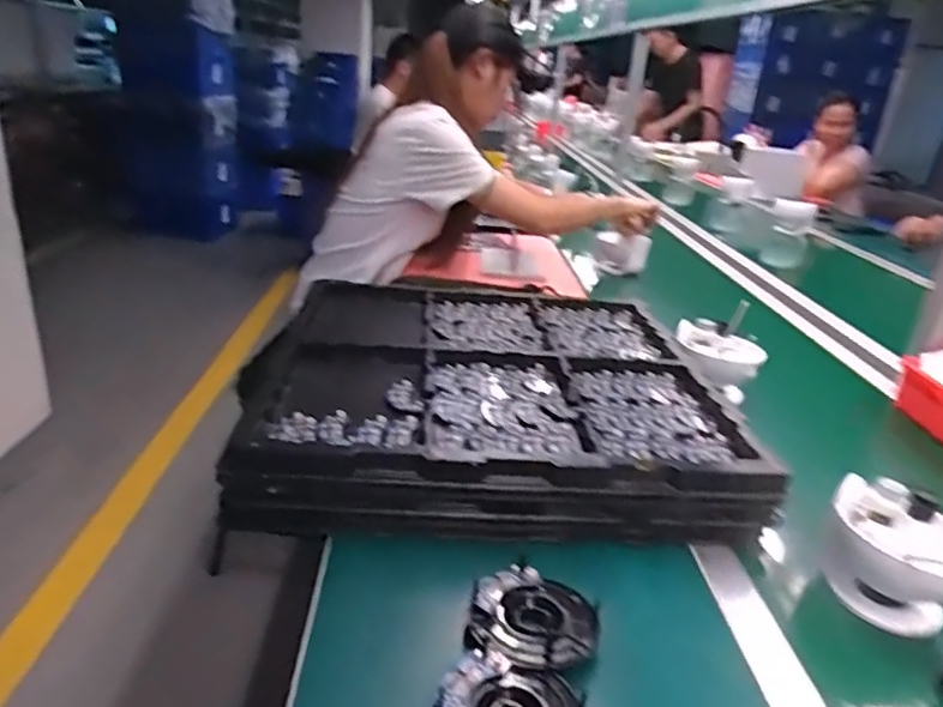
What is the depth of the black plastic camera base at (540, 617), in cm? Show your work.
Edges: (465, 624), (599, 623)
Actual span: about 10.7 cm
Span in pixels = sqrt((599 - 465)^2 + (624 - 623)^2) = 134 px
Focal length: about 670 px
Depth = focal length * actual span / span in pixels = 670 * 10.7 / 134 = 53.5 cm
